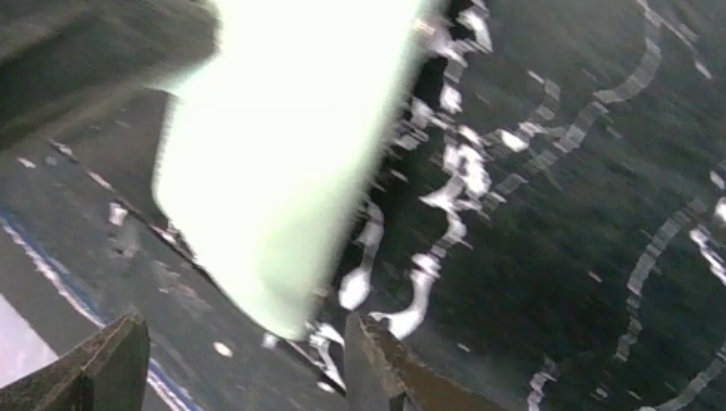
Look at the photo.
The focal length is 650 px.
> What's nearer the camera in this picture, the spot at pixel [118, 100] or the spot at pixel [329, 294]?
the spot at pixel [118, 100]
> Can you estimate how far the spot at pixel [329, 294] is from the spot at pixel [469, 259] (inches)? A rough figure will do.
2 inches
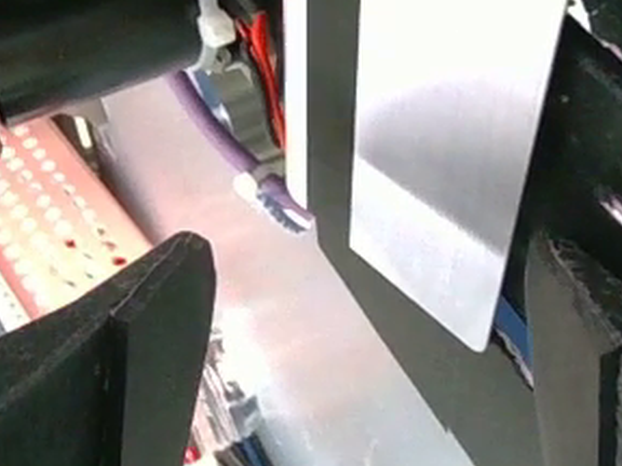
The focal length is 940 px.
> What's nearer the camera in this picture, the spot at pixel [353, 382] or the spot at pixel [504, 29]?
the spot at pixel [504, 29]
> Can you estimate how far the spot at pixel [333, 231] is from the spot at pixel [353, 382] (inches)? A rough figure will do.
4 inches
